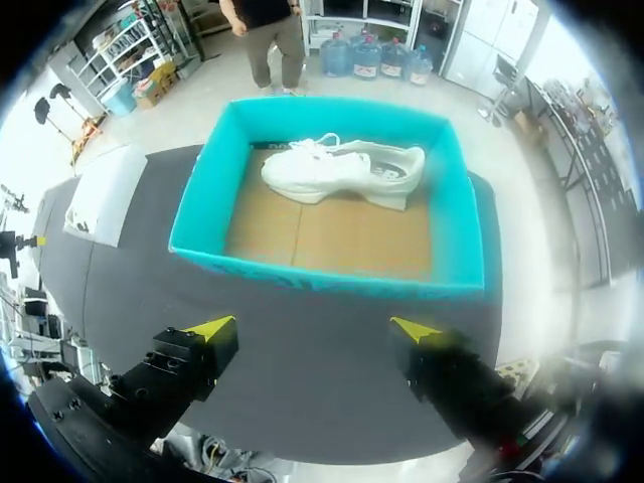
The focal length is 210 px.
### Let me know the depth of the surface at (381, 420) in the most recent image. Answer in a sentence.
The surface at (381, 420) in the most recent image lies at roughly 284 millimeters from the camera.

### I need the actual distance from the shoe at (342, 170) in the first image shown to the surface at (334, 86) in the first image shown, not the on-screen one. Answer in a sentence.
The shoe at (342, 170) in the first image shown and the surface at (334, 86) in the first image shown sit about 1826 millimeters from each other.

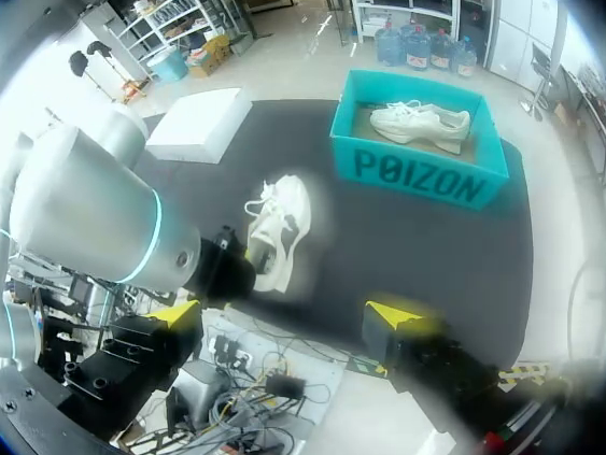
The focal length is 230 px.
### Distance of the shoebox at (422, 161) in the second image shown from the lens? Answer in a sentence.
The distance from the camera to the shoebox at (422, 161) in the second image shown comes out to 402 millimeters.

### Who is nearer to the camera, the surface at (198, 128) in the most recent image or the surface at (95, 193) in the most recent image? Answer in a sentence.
Comparing how far the surface at (198, 128) in the most recent image and the surface at (95, 193) in the most recent image are from the camera, the nearer is the surface at (95, 193) in the most recent image.

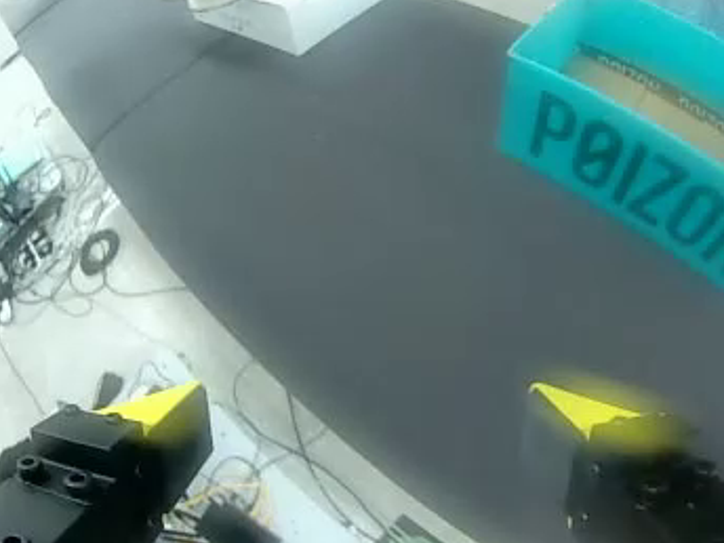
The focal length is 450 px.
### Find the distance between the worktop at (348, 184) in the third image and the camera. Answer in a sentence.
Measured from the camera, the worktop at (348, 184) in the third image is 564 millimeters away.

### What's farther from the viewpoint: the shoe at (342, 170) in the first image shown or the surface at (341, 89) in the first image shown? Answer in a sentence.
Measured from the camera, the farther of the shoe at (342, 170) in the first image shown and the surface at (341, 89) in the first image shown is the surface at (341, 89) in the first image shown.

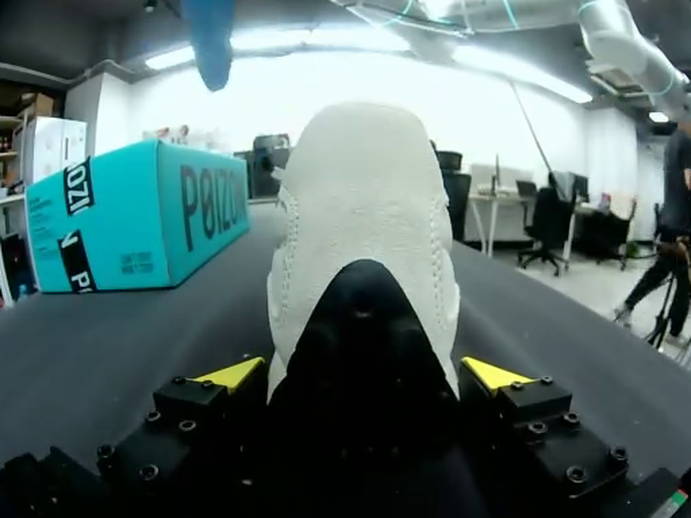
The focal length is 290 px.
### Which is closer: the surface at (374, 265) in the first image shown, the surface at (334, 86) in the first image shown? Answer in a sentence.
In the depth comparison of the surface at (374, 265) in the first image shown and the surface at (334, 86) in the first image shown, the closer one is the surface at (374, 265) in the first image shown.

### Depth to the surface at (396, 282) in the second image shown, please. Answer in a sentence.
Relative to the camera, the surface at (396, 282) in the second image shown sits at a depth of 458 millimeters.

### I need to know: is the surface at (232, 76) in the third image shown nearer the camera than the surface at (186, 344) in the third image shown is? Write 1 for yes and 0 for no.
1

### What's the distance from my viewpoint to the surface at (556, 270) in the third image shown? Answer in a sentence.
The camera is separated from the surface at (556, 270) in the third image shown by 471 millimeters.

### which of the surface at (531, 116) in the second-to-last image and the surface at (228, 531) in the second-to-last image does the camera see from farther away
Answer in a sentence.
Measured from the camera, the farther of the surface at (531, 116) in the second-to-last image and the surface at (228, 531) in the second-to-last image is the surface at (228, 531) in the second-to-last image.

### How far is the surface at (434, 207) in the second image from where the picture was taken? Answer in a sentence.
The distance from the camera to the surface at (434, 207) in the second image is 493 millimeters.

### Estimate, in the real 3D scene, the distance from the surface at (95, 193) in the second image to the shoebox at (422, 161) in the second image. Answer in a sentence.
The direct distance between the surface at (95, 193) in the second image and the shoebox at (422, 161) in the second image works out to 494 millimeters.

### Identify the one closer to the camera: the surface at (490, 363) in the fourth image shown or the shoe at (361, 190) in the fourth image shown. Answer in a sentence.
Checking the surface at (490, 363) in the fourth image shown against the shoe at (361, 190) in the fourth image shown, the one with less depth is the shoe at (361, 190) in the fourth image shown.

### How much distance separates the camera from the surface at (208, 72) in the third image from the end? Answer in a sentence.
The camera is separated from the surface at (208, 72) in the third image from the end by 2460 millimeters.

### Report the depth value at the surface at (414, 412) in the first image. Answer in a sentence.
The surface at (414, 412) in the first image lies at roughly 282 millimeters from the camera.

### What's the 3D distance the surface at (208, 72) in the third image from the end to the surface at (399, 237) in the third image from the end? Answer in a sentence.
The distance separating the surface at (208, 72) in the third image from the end and the surface at (399, 237) in the third image from the end is roughly 3336 millimeters.

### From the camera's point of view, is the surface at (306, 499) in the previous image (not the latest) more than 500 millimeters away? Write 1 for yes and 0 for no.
1

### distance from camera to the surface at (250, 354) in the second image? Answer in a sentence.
The surface at (250, 354) in the second image lies at roughly 1055 millimeters from the camera.

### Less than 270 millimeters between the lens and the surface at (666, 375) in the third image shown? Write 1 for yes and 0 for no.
0

